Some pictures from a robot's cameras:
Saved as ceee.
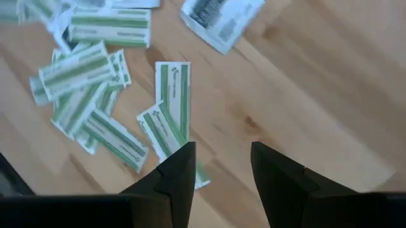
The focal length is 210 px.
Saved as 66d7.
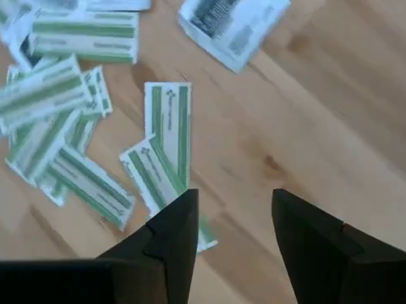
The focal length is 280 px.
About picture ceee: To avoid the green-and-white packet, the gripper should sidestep right.
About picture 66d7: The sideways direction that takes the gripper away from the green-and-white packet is right.
